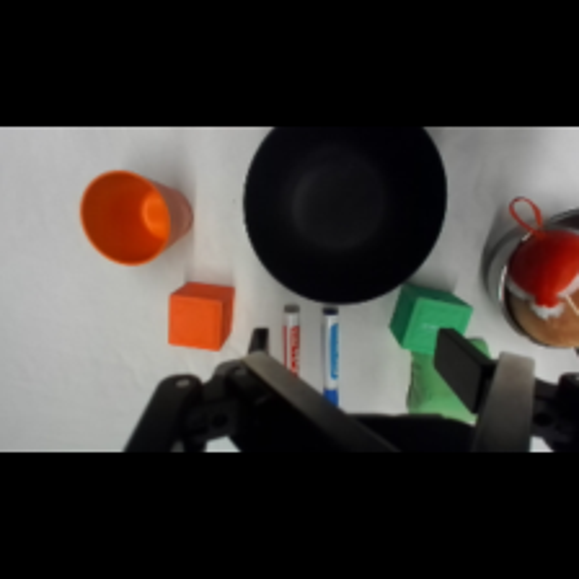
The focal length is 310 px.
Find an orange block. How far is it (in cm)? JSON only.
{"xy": [200, 314], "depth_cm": 31.0}
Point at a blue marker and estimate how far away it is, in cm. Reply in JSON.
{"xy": [329, 345], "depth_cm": 34.8}
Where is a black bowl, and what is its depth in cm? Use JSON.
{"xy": [334, 213], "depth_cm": 32.3}
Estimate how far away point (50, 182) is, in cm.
33.4
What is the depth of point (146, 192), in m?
0.321
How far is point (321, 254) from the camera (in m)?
0.332
